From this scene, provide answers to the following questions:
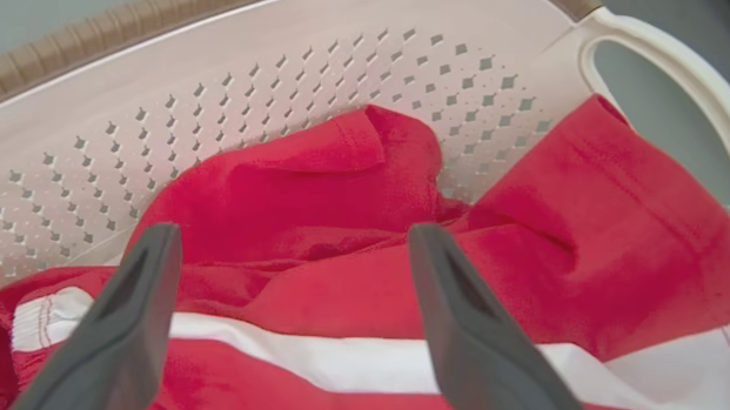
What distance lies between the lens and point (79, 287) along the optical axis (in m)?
0.221

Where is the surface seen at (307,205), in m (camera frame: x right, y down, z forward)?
(-0.028, 0.000, 0.279)

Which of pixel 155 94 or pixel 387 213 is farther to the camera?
pixel 387 213

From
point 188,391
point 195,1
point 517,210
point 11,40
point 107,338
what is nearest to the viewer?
point 107,338

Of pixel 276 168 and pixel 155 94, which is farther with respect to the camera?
pixel 276 168

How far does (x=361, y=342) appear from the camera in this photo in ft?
0.778

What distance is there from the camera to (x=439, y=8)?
0.238 metres

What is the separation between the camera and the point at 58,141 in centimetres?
20.4

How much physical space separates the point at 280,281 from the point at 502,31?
0.457 ft

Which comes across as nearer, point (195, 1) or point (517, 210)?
point (195, 1)

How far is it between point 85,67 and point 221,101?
0.248 feet

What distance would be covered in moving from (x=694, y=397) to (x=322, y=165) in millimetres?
168

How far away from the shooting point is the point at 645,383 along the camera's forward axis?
0.712ft

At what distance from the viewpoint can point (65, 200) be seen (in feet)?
0.784

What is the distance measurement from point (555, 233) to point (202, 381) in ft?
0.482

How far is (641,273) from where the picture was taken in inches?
8.67

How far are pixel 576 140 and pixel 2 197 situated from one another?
223mm

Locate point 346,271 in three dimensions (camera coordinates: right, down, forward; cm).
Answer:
(-0.9, 2.9, 25.2)

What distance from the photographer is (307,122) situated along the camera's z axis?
0.293 metres

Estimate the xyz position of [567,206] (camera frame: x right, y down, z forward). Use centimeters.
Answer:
(7.7, 0.0, 23.0)

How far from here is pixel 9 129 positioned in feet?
0.596

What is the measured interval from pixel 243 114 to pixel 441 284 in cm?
19.6

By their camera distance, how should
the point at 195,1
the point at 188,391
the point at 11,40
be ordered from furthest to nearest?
1. the point at 11,40
2. the point at 188,391
3. the point at 195,1
